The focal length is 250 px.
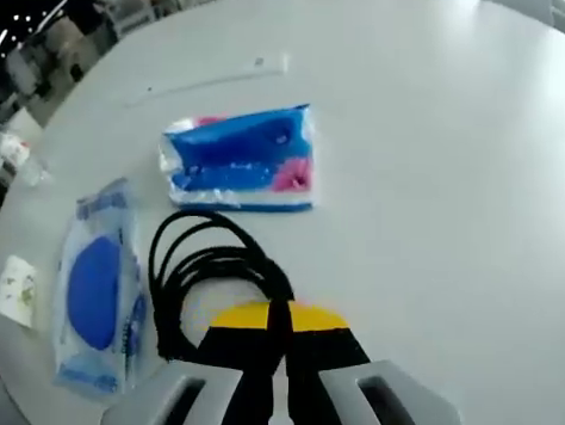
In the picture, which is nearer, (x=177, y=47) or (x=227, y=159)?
(x=227, y=159)

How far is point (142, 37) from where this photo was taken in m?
0.58

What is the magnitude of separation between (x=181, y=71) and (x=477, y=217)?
44.8 cm

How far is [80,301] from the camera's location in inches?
6.73

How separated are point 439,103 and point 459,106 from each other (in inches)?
1.01

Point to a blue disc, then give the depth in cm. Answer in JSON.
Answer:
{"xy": [98, 288], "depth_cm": 17.6}

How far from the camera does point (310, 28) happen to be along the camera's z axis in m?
0.34

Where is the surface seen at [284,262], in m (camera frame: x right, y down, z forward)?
(0.001, 0.034, 0.174)

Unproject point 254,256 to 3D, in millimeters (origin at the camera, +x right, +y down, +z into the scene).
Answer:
(-19, 30, 171)

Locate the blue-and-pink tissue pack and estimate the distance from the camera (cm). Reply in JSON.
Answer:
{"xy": [241, 159], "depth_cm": 20.6}

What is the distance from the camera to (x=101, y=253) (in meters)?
0.19

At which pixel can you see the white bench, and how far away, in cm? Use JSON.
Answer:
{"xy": [465, 148], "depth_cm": 18.4}

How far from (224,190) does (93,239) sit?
157mm

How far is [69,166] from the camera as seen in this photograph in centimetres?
30.3

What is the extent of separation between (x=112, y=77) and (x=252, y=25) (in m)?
0.37

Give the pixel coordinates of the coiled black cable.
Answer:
(205,270)

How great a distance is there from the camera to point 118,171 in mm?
260

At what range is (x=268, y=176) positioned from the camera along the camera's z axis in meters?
0.20

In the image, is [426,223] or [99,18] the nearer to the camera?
[426,223]

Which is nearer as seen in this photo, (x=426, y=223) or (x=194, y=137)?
(x=426, y=223)

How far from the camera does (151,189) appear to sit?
23.2cm
